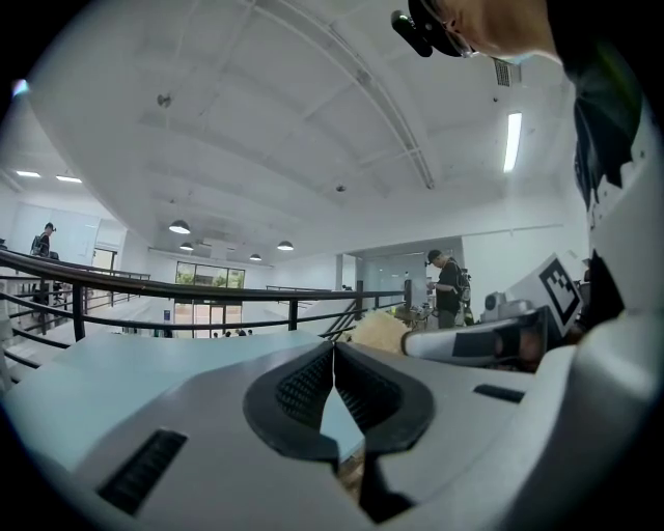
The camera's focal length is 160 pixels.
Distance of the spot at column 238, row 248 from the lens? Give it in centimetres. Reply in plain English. The spot at column 238, row 248 has a depth from the camera of 609.2 centimetres.
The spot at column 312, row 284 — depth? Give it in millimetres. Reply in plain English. From the viewpoint of this photo, the spot at column 312, row 284 is 5709 millimetres away.
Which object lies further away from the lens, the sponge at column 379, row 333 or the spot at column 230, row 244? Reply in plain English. Measured from the camera, the farther of the sponge at column 379, row 333 and the spot at column 230, row 244 is the spot at column 230, row 244.
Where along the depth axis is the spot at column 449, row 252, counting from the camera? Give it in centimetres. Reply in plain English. In camera coordinates, the spot at column 449, row 252 has a depth of 357.9 centimetres.
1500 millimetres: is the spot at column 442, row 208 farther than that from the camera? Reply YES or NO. YES
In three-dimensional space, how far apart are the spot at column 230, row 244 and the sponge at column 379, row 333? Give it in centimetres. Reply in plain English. The real-world distance between the spot at column 230, row 244 and the sponge at column 379, row 333 is approximately 698.0 centimetres.
